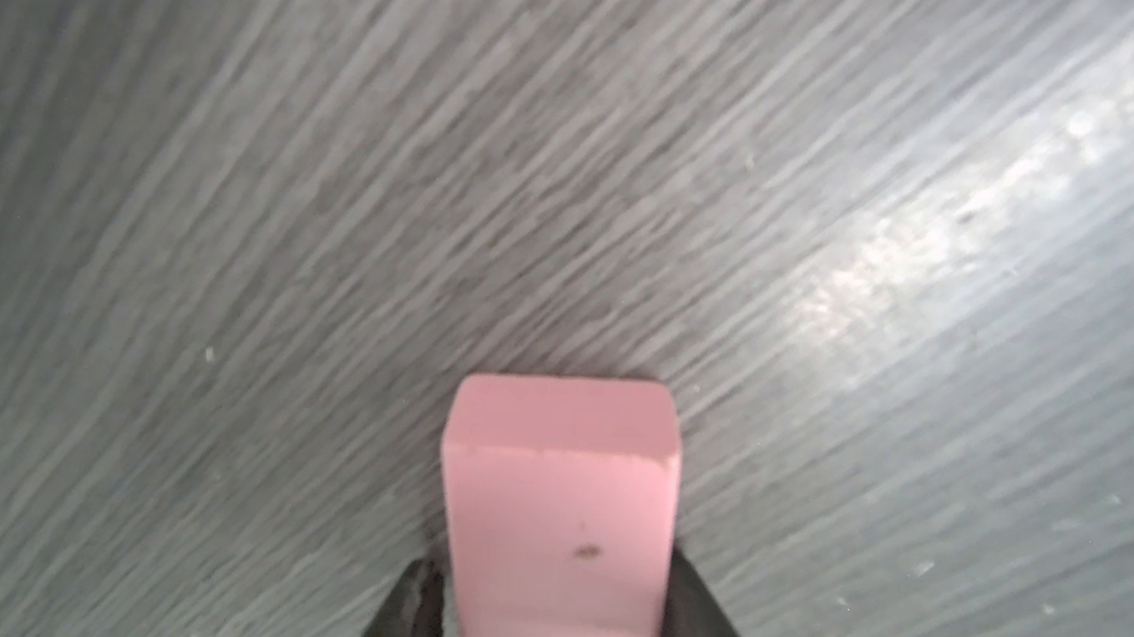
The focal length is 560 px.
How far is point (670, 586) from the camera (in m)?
0.083
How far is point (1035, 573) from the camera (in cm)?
8.5
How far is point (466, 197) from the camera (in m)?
0.069
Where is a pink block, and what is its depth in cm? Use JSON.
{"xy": [559, 452], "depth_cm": 6.8}
